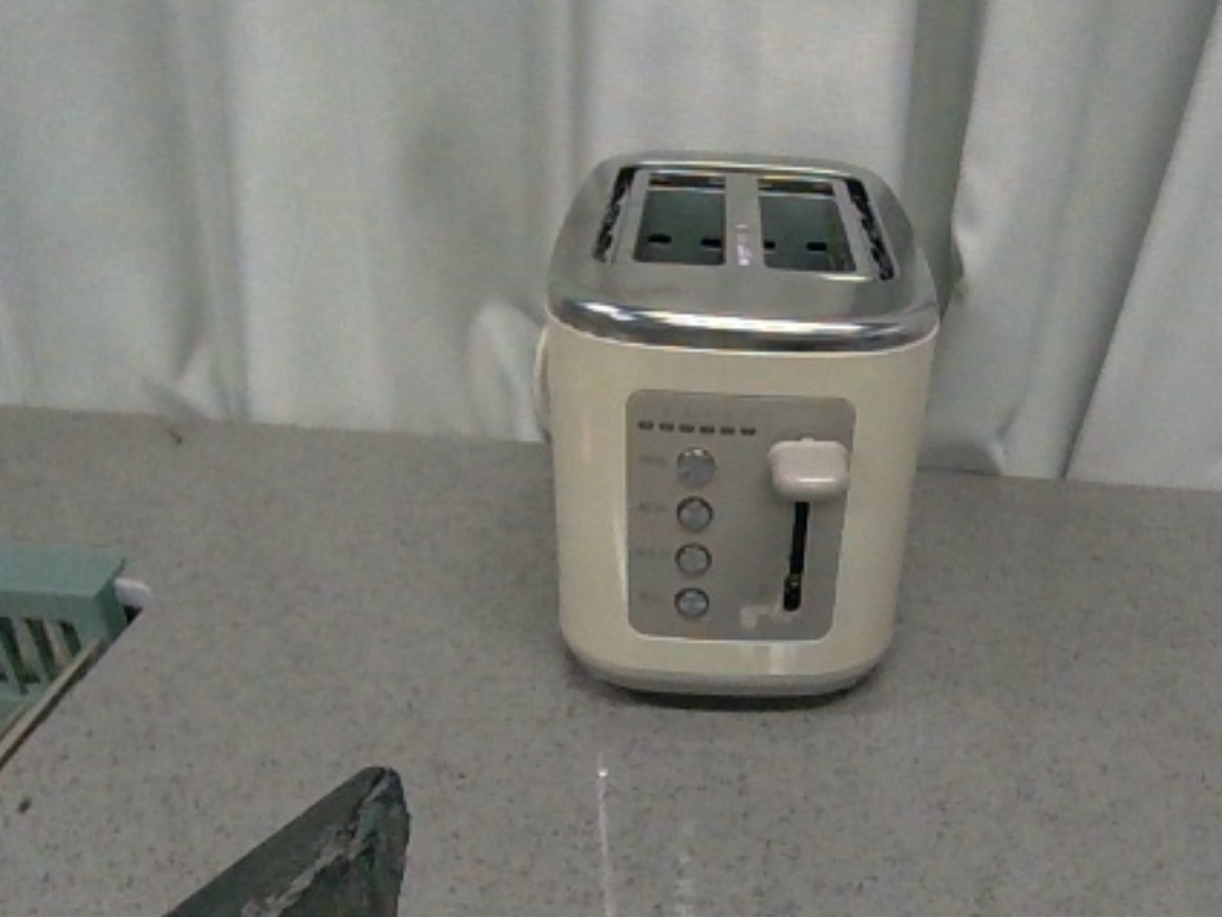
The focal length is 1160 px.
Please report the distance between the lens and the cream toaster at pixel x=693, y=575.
Its depth is about 460 millimeters.
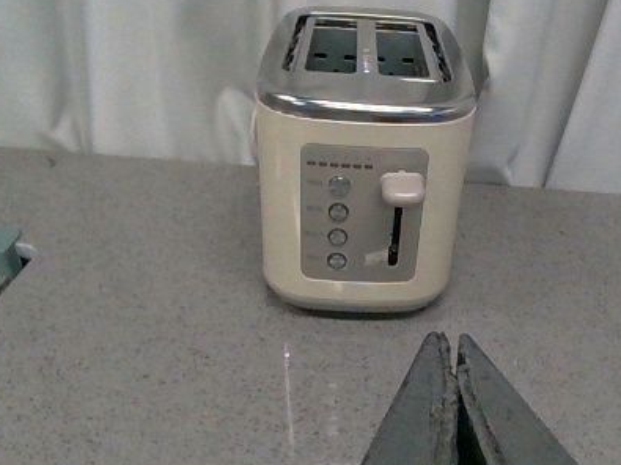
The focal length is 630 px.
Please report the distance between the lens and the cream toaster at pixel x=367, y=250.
Its depth is about 452 millimeters.
